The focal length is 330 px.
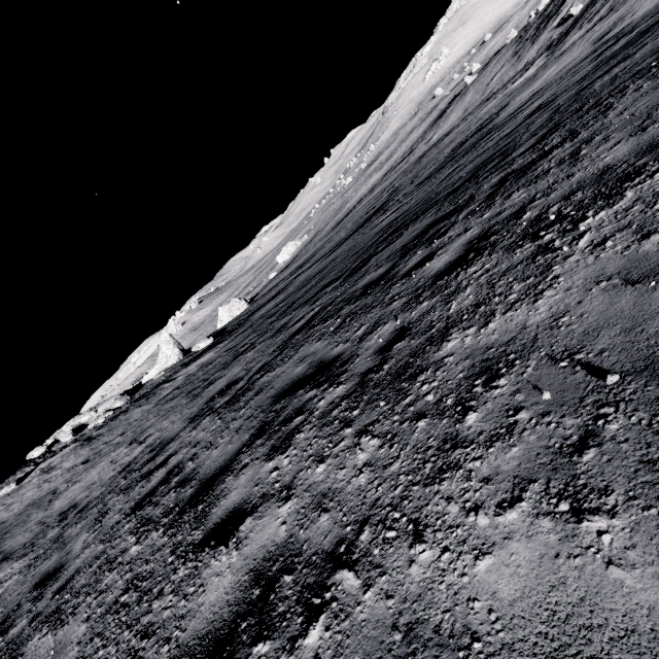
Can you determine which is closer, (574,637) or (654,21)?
(574,637)

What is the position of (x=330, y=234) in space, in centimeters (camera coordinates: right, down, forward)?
(7, -1233, 4266)

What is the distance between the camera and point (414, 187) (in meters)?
16.7

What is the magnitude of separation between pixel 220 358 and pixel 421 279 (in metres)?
10.0

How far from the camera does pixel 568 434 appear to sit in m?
1.45

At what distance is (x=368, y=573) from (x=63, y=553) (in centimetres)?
742

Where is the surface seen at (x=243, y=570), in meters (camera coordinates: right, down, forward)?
(-0.59, 1.65, 2.25)

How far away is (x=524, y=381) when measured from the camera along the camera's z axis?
185 cm

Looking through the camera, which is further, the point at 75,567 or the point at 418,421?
the point at 75,567

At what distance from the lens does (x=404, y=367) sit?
288 cm

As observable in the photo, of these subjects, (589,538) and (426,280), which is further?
(426,280)

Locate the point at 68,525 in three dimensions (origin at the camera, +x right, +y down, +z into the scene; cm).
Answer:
(-612, 460, 773)

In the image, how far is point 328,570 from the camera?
1766 mm

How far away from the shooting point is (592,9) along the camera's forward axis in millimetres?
20859

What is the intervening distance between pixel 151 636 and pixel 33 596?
4.97 meters

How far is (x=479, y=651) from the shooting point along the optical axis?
110 centimetres

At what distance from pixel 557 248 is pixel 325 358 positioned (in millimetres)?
2832

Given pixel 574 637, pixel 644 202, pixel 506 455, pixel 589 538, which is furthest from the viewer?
pixel 644 202

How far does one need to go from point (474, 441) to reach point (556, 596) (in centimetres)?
74

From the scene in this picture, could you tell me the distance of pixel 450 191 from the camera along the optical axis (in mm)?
8578

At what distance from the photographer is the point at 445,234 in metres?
5.36

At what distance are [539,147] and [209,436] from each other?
7.43m

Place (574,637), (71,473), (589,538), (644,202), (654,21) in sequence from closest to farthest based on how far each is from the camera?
(574,637), (589,538), (644,202), (654,21), (71,473)
